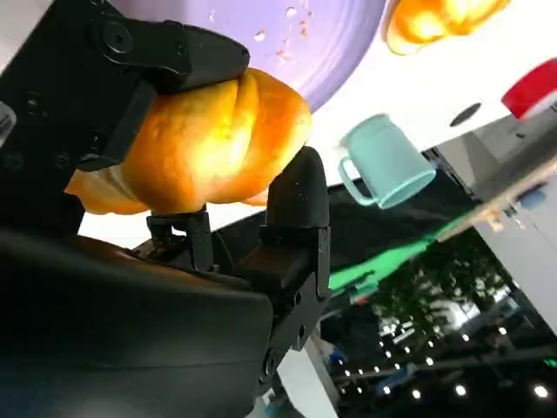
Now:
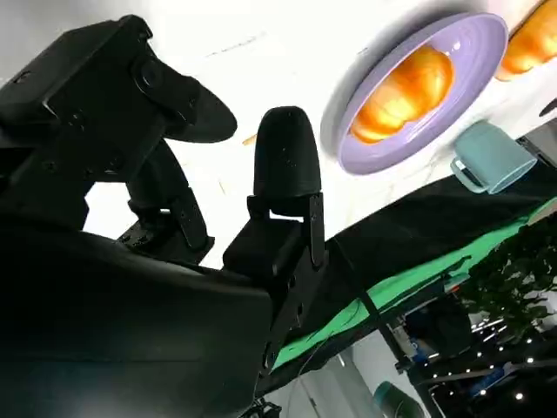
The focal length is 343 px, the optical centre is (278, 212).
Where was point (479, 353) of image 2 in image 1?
[388, 354]
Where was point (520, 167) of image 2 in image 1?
[415, 179]
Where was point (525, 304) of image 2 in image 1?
[430, 312]
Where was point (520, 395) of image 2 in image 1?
[416, 393]
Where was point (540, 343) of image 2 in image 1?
[439, 347]
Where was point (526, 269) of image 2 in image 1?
[435, 280]
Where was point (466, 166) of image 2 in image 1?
[359, 172]
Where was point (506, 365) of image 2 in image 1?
[410, 366]
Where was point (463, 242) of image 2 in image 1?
[366, 257]
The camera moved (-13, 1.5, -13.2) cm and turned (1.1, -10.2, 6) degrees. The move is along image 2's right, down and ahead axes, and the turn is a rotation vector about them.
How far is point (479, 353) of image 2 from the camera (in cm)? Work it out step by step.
Match in image 1: (388, 354)
Lens distortion: small
Without the rotation = (388, 354) rotated by (-1.1, 10.2, -6) degrees = (478, 357)
Shift in y = 357 - 353 = 4 px, too small to triangulate
Estimated depth ~ 553.0 cm
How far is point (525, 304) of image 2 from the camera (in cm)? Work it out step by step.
Match in image 1: (430, 312)
Lens distortion: small
Without the rotation = (430, 312) rotated by (-1.1, 10.2, -6) degrees = (523, 309)
Shift in y = 309 - 304 = 5 px, too small to triangulate
Estimated depth ~ 335.7 cm
